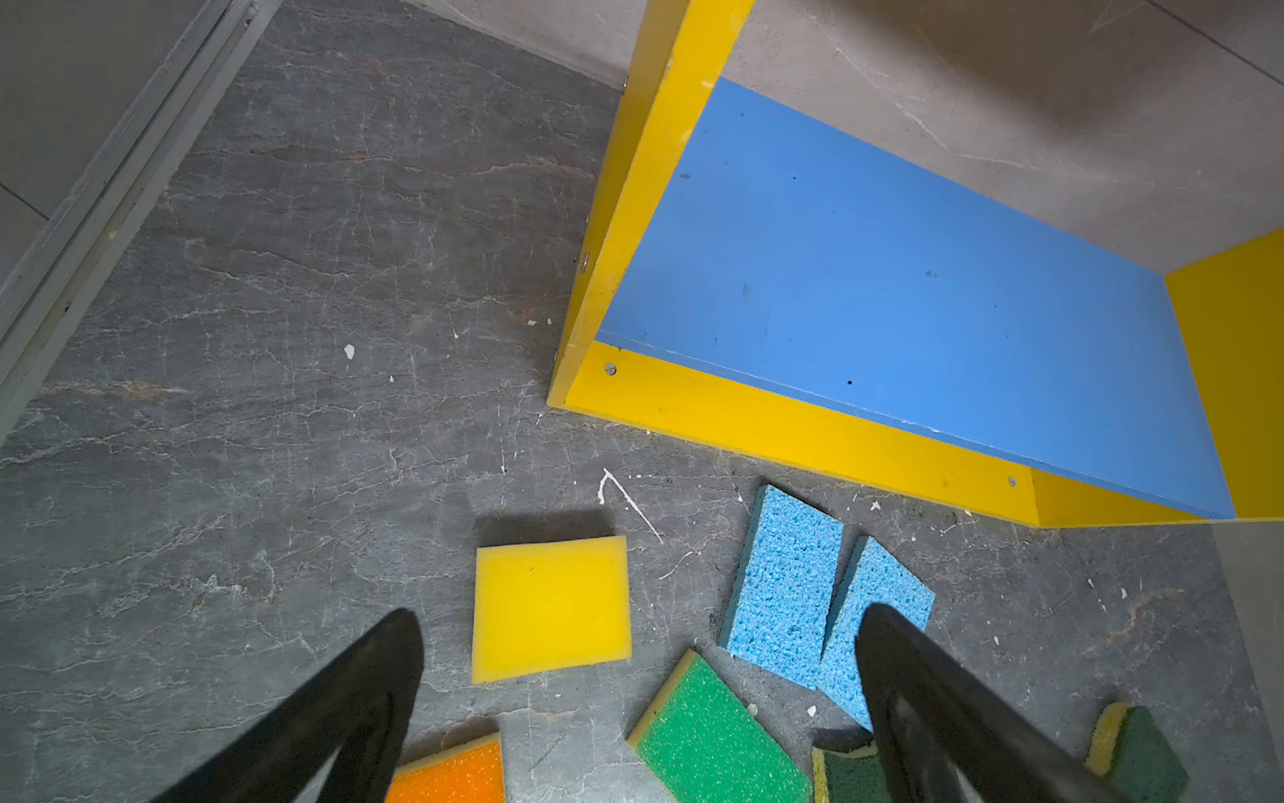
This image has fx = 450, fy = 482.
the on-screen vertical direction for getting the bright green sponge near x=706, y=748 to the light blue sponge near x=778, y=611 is up
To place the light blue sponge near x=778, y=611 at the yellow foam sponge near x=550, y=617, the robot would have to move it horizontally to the left in the image.
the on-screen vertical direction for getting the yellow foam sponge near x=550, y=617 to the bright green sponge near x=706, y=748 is down
